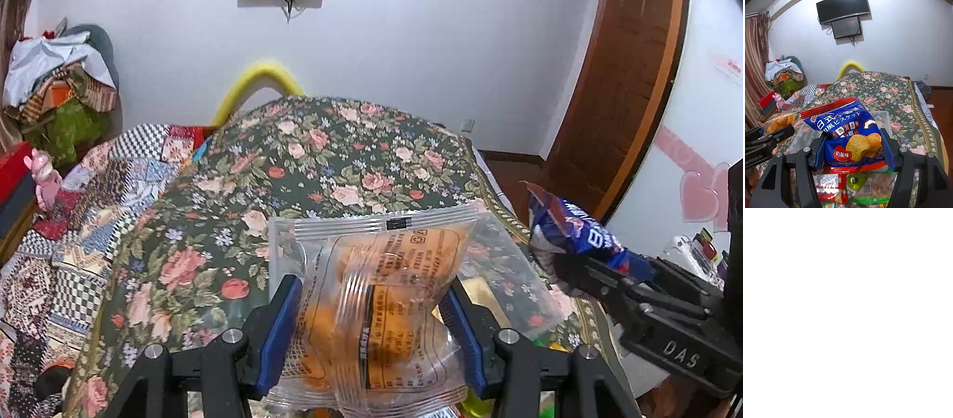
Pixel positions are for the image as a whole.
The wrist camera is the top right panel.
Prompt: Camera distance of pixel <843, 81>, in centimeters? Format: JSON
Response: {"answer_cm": 65.6}

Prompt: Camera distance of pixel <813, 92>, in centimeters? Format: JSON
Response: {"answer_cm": 103.5}

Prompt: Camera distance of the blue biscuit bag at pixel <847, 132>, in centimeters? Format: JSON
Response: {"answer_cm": 10.0}

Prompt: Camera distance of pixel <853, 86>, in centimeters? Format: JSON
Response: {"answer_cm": 62.0}

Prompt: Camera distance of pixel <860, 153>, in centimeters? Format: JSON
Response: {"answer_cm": 8.2}

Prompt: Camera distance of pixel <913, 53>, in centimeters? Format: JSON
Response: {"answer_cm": 111.8}

